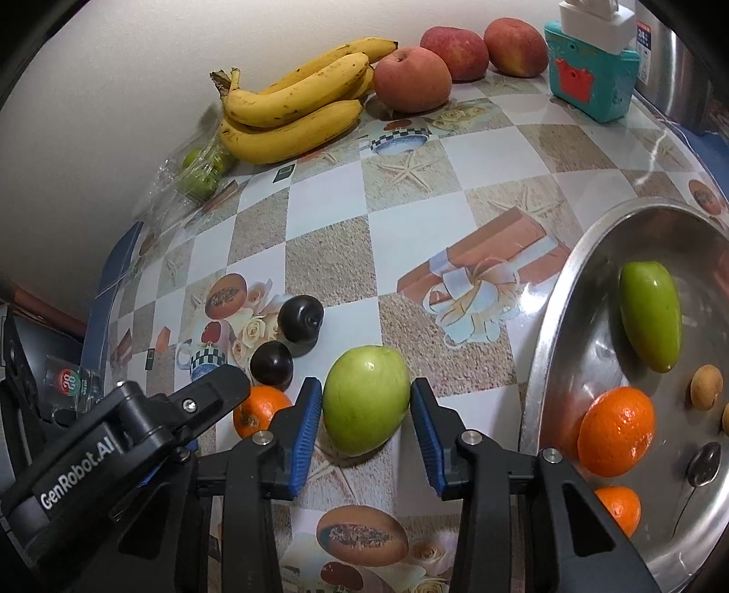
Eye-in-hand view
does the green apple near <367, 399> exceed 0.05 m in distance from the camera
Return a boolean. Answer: True
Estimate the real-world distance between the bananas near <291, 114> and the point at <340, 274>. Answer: Approximately 0.173 m.
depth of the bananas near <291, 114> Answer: Approximately 0.207 m.
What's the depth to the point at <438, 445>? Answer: Approximately 0.075 m.
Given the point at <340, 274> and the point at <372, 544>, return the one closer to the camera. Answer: The point at <372, 544>.
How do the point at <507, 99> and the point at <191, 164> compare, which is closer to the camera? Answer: The point at <507, 99>.
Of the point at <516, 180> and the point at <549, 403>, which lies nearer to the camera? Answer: The point at <549, 403>.
